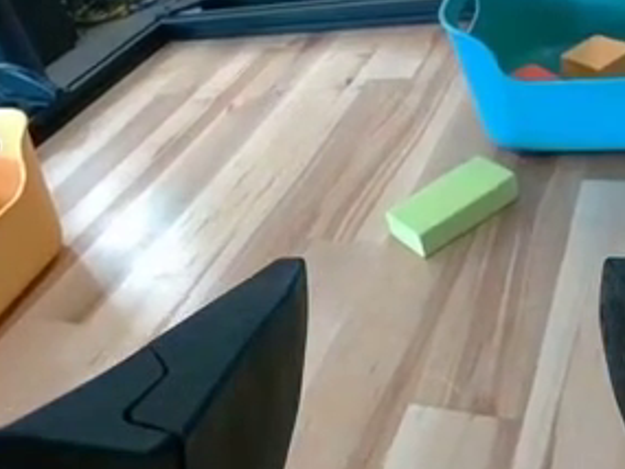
To pass between the orange block at 604,55 and the green block at 459,200 without going around either, which side of the orange block at 604,55 should the fingers skim past, left or right?
left

Would a gripper moving from the green block at 459,200 to the orange block at 604,55 need to go rightward in the frame?
yes

Reading the image from its top edge downward, does the orange block at 604,55 come before the green block at 459,200?
yes

